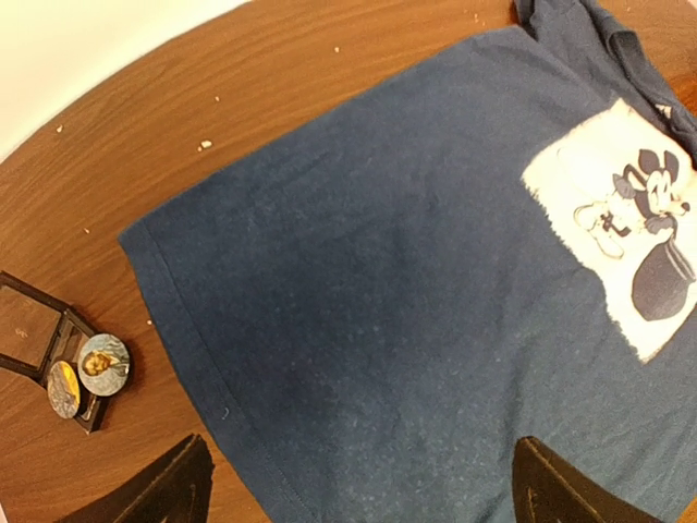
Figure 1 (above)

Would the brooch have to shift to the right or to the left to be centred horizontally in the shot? Right.
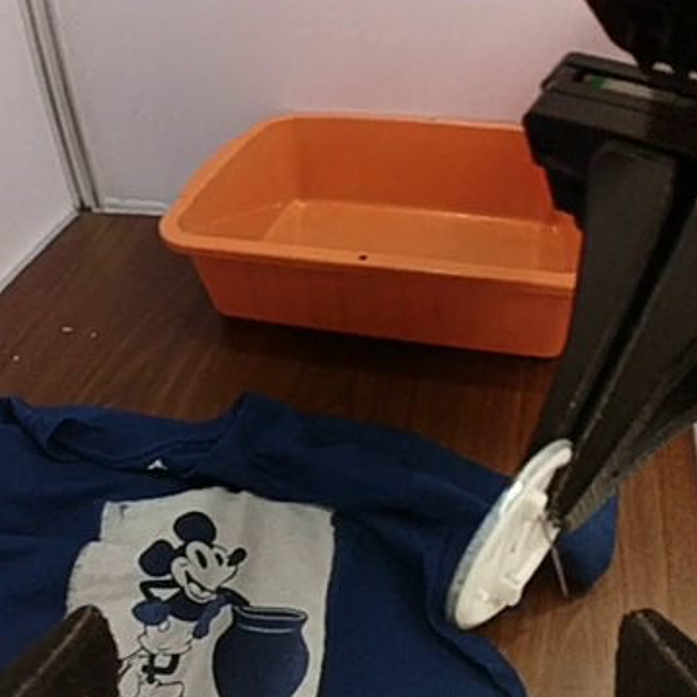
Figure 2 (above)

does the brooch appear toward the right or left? Right.
